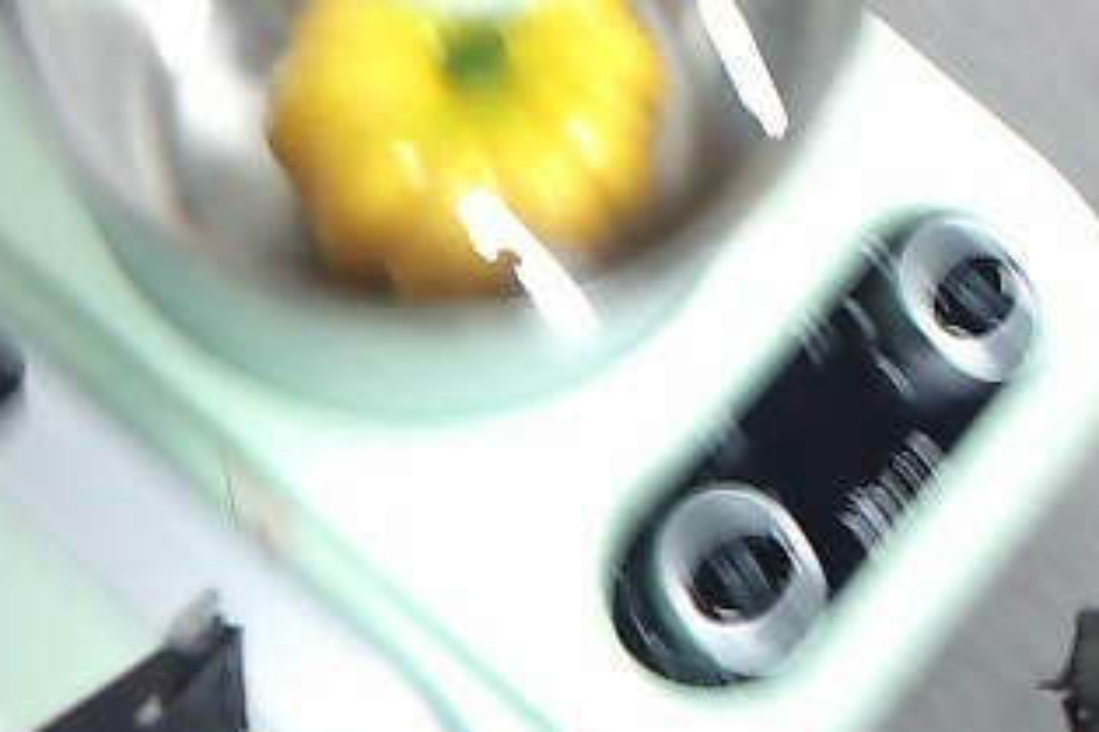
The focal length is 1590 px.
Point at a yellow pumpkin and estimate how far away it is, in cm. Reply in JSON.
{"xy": [421, 124], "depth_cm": 30.3}
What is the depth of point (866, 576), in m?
0.353
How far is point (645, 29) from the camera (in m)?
0.324
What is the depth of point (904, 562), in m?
0.356
